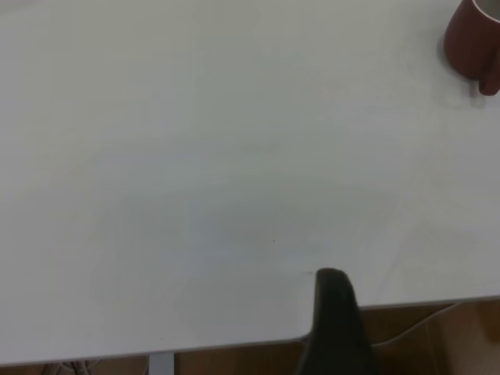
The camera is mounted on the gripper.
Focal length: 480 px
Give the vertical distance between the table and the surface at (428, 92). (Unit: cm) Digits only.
0.0
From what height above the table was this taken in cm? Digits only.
46.7
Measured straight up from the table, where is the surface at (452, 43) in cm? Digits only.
2.9
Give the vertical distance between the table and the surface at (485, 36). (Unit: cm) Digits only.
7.3
